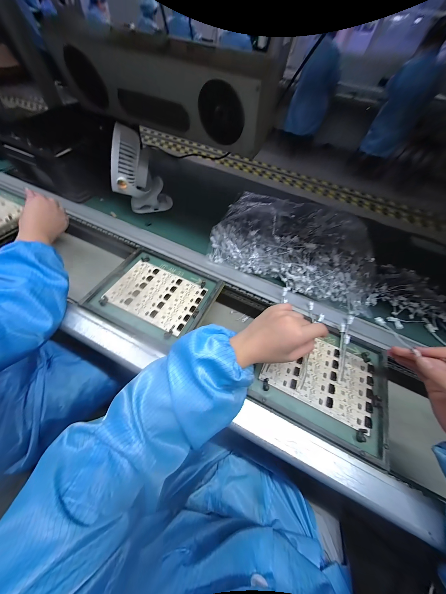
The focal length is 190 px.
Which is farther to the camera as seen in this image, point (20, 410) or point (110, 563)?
point (20, 410)

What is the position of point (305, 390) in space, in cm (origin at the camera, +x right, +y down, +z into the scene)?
(14.8, 16.8, 33.6)

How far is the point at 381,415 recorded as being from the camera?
31.5 centimetres

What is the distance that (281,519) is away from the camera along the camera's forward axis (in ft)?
1.275

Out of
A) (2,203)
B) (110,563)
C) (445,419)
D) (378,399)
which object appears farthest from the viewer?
(2,203)

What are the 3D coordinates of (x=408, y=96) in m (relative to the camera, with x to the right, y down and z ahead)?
(1.429, -1.547, 1.449)

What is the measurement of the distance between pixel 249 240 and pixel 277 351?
0.325m

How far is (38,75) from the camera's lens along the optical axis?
2.006ft

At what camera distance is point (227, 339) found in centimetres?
28.0

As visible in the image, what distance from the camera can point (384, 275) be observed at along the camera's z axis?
464 mm

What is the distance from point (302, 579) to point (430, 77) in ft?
8.295

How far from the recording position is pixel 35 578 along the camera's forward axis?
13.1cm

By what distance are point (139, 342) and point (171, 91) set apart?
59.9 centimetres

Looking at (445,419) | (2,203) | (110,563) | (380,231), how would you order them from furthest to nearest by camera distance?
(380,231) > (2,203) > (445,419) > (110,563)

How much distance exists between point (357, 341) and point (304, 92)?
8.990ft

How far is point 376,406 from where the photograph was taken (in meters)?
0.323

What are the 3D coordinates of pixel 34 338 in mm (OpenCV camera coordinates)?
(-310, 69, 309)

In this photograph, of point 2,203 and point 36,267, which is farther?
point 2,203

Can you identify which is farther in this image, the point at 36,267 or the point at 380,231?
the point at 380,231

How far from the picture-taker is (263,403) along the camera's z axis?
12.39 inches

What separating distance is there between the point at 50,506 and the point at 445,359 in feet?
1.599

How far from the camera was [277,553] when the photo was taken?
246mm

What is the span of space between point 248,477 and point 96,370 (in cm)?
44.9
